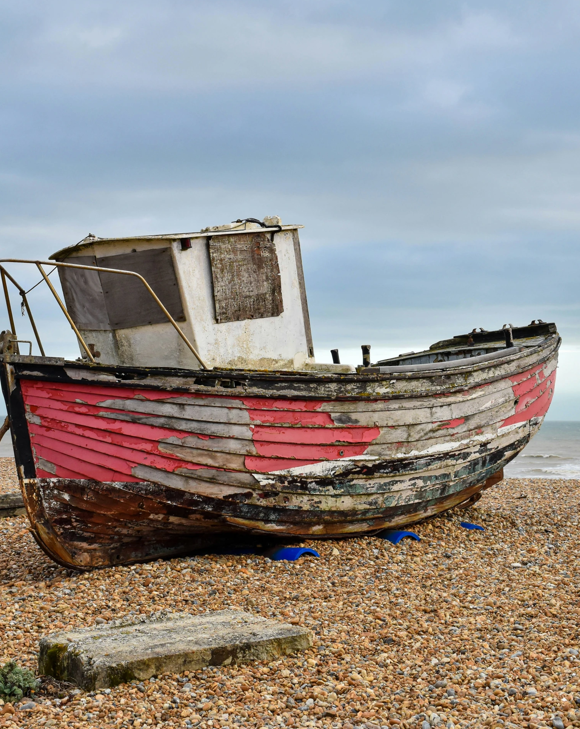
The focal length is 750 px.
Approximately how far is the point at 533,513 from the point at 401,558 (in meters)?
4.59

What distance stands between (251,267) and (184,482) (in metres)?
2.76

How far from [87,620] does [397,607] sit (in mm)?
2566

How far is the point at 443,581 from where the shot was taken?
725 cm

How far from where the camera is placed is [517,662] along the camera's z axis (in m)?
5.00

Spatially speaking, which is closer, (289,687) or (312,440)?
(289,687)

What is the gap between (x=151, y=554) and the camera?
7.82 metres

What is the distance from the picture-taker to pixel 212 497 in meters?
7.52

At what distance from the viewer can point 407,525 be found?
9.65 meters

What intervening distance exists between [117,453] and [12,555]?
2528 mm

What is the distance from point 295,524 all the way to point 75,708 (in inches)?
161

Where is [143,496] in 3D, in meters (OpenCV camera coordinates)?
(-1.44, 1.30, 7.28)

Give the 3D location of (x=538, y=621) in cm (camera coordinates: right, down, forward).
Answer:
(198, 205, 596)

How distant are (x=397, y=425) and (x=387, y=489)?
0.78m

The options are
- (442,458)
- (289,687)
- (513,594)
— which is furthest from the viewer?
(442,458)

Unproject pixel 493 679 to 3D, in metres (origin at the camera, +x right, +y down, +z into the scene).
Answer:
(1.28, 1.99, 4.70)

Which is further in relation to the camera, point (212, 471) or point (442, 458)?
point (442, 458)

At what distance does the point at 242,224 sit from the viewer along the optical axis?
8757mm

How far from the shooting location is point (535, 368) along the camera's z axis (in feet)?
35.9

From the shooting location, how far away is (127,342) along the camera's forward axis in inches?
329

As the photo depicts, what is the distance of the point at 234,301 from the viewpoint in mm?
8532

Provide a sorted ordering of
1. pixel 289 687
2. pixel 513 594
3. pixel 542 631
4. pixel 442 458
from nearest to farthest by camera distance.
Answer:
pixel 289 687 → pixel 542 631 → pixel 513 594 → pixel 442 458

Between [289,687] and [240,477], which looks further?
[240,477]
